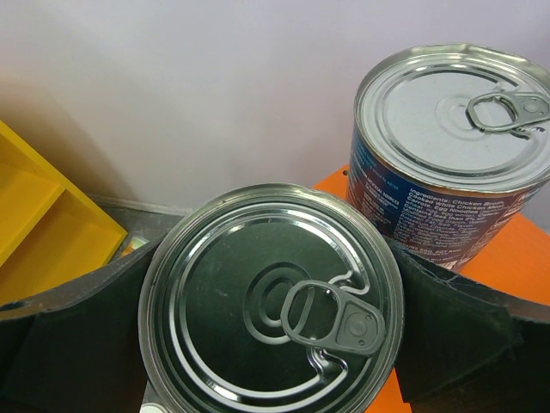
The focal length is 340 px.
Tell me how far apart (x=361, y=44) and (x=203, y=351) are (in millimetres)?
311

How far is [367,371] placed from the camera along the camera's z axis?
9.2 cm

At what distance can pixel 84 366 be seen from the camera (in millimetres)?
78

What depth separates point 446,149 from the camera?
0.13 meters

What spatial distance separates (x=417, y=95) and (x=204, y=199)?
0.51 meters

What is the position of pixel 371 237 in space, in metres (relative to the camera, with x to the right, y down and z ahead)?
(0.031, 0.010, 0.108)

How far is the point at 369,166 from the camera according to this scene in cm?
14.2

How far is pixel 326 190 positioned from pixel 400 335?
0.556 ft

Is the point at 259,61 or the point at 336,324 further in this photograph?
the point at 259,61

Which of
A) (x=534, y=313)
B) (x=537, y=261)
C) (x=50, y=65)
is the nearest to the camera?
(x=534, y=313)

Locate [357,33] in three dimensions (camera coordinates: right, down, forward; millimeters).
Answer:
(76, -161, 308)

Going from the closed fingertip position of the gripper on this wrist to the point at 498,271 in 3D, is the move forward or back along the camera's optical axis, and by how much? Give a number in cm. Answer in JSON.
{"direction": "forward", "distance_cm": 6.1}

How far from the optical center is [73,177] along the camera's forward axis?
0.66 m

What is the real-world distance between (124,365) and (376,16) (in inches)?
12.55

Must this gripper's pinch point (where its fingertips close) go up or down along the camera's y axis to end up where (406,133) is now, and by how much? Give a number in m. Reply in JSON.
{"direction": "up", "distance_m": 0.047}

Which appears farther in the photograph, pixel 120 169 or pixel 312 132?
pixel 120 169

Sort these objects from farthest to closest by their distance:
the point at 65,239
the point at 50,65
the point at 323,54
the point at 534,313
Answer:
1. the point at 65,239
2. the point at 50,65
3. the point at 323,54
4. the point at 534,313

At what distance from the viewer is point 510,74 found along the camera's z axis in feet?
0.48

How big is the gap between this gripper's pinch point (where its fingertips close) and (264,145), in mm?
327

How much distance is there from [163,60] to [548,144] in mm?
364

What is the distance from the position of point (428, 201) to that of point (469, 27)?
9.67 inches

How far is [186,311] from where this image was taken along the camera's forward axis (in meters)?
0.10

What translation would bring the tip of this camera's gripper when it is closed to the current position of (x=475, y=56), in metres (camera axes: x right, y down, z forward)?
(0.094, -0.086, 0.002)

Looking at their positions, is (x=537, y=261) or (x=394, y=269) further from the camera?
(x=537, y=261)

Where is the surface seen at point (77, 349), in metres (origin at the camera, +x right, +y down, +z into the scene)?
(-0.045, 0.032, 0.075)

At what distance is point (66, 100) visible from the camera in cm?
46.4

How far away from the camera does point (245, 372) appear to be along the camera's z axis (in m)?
0.10
